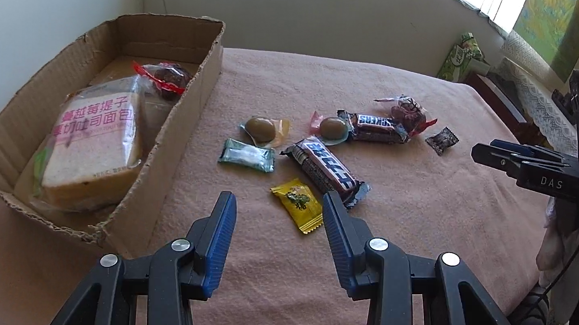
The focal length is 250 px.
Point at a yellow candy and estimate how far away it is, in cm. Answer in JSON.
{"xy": [305, 210], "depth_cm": 17.9}
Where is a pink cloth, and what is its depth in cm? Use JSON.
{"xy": [280, 323], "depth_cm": 12.1}
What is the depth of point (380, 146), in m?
0.26
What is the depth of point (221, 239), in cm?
8.7
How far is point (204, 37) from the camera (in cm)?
27.4
